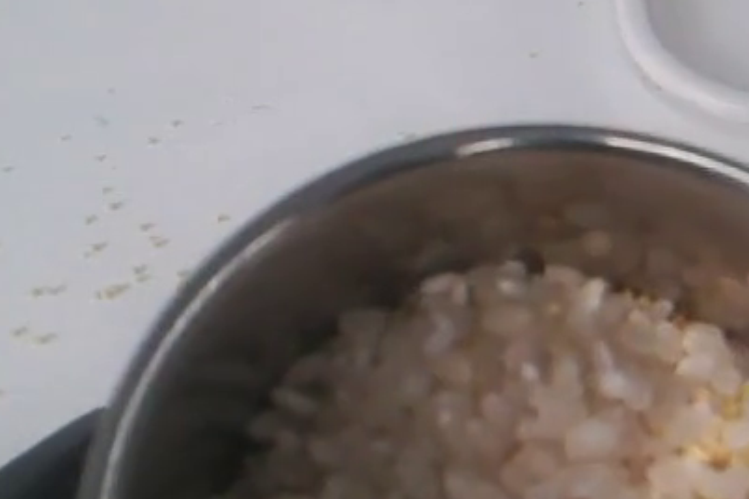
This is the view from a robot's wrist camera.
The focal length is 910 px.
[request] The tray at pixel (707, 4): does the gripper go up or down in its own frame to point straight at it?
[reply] up
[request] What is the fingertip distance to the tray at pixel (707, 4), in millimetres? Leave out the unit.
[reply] 148
